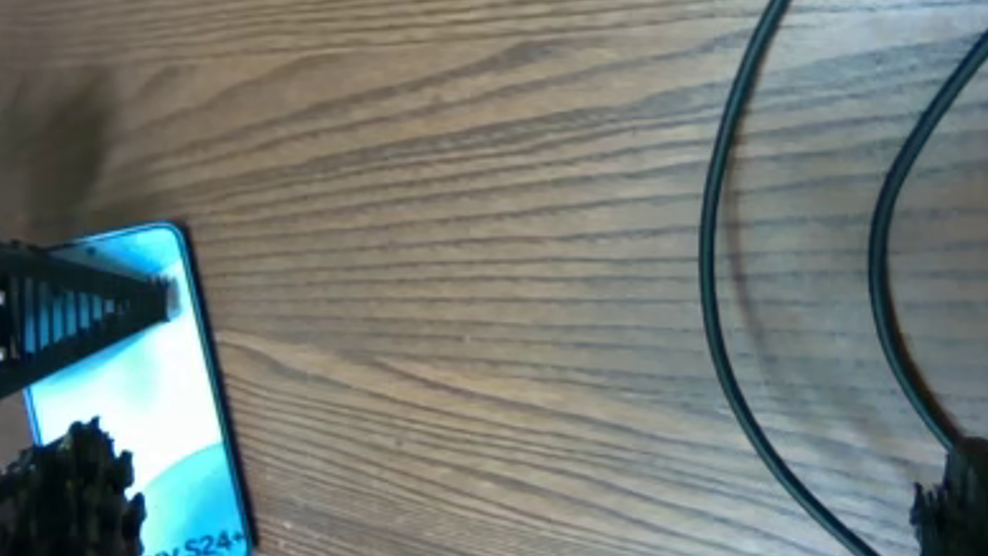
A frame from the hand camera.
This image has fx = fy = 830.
| the phone offset from the jaw tips along pointing direction | 222 millimetres |
| lateral move to align with the phone | 182 millimetres left |
